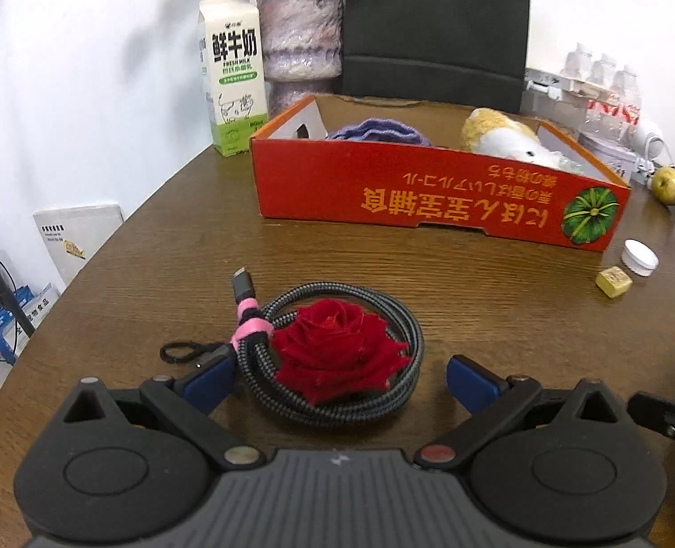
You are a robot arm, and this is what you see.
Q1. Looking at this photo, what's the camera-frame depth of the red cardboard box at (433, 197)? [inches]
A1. 9.5 in

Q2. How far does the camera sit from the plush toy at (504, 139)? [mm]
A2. 244 mm

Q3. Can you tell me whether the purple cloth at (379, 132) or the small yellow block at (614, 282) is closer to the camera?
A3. The small yellow block

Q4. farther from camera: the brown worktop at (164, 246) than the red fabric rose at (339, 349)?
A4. Yes

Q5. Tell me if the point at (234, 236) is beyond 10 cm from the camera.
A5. Yes

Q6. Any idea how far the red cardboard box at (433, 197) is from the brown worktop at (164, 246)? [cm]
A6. 21.9 cm

